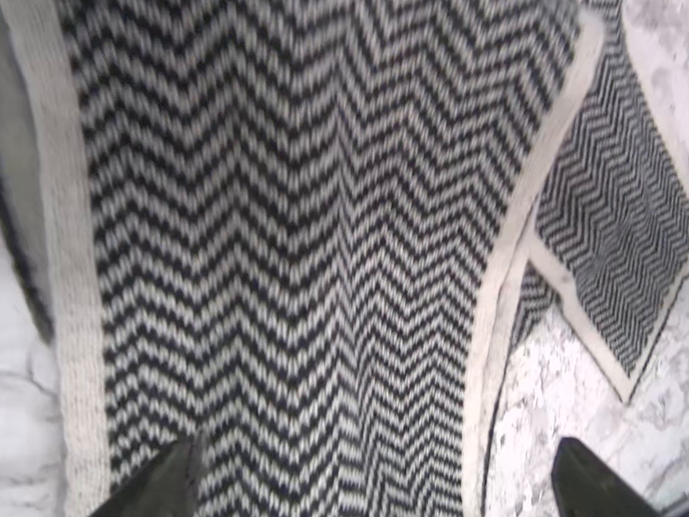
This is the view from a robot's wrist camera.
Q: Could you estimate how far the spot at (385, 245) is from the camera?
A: approx. 19.8 cm
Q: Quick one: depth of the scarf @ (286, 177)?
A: approx. 17.1 cm
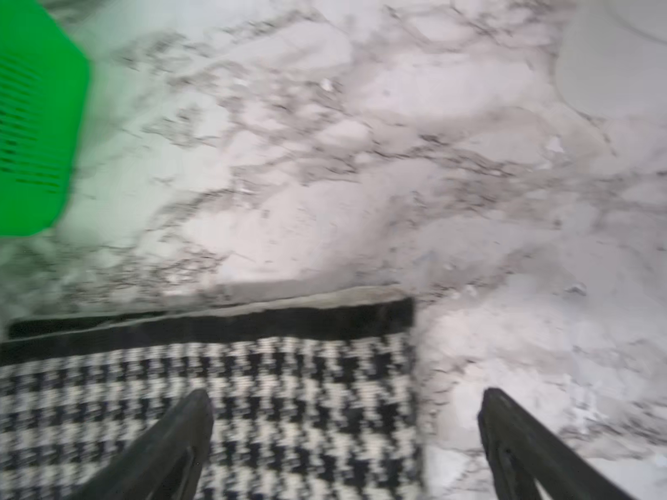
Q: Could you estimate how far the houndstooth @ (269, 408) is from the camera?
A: approx. 18.0 cm
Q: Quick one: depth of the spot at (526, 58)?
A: approx. 20.7 cm
